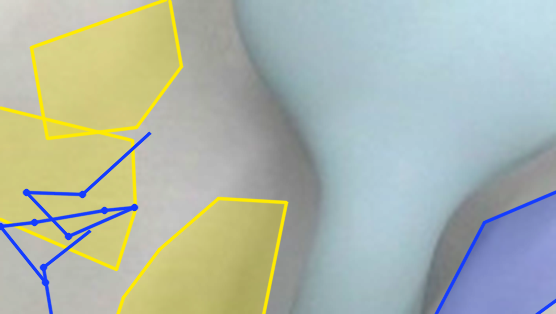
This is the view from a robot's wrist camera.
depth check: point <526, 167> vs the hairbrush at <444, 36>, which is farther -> Point <526, 167>.
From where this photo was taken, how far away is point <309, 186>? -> About 6 inches.
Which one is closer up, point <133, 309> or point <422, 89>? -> Point <422, 89>.
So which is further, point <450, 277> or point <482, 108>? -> Point <450, 277>.
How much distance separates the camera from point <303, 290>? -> About 5 inches.
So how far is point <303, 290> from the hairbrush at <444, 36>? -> About 2 inches.
